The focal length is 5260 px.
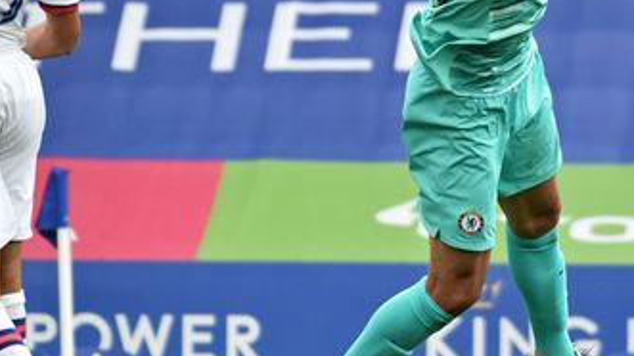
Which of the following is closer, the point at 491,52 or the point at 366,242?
the point at 491,52

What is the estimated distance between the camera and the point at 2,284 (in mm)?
14548

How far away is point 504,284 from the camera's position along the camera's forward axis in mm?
19764

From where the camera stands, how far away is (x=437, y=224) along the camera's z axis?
14586 millimetres

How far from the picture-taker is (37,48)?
568 inches

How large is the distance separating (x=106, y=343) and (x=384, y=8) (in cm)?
179

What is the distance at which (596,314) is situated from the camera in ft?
64.4

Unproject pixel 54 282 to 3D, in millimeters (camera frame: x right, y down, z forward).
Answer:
(-992, 395, 19876)

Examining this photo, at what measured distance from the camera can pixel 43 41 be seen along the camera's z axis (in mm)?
14436

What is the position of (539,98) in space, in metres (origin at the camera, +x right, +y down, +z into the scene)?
(0.63, -0.22, 14.82)

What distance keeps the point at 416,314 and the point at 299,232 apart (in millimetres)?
5373

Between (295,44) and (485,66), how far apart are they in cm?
605

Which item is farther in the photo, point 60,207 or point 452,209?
point 60,207

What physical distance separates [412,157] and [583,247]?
201 inches

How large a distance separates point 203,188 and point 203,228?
24 cm

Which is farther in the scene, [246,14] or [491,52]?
[246,14]

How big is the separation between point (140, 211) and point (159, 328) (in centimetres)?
51

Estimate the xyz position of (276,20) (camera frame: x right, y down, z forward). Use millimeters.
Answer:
(-157, -619, 20607)

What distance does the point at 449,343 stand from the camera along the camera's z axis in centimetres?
1971

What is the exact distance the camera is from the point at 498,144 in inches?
573

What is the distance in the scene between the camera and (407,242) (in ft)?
65.8
